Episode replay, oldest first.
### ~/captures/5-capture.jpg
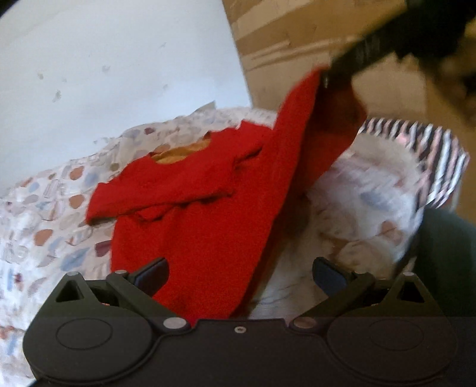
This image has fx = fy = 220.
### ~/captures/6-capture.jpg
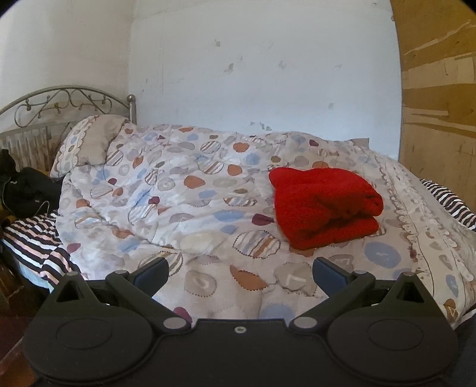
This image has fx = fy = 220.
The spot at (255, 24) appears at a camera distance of 1.328 m.
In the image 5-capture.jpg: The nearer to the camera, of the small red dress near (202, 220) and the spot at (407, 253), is the spot at (407, 253).
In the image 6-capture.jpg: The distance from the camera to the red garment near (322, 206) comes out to 0.350 m.
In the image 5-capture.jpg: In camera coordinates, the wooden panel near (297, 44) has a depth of 0.932 m.
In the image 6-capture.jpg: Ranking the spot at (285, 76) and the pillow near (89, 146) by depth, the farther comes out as the spot at (285, 76).
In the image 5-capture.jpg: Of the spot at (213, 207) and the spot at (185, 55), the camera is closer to the spot at (213, 207).
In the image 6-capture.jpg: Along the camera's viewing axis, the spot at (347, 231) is 0.380 m out.
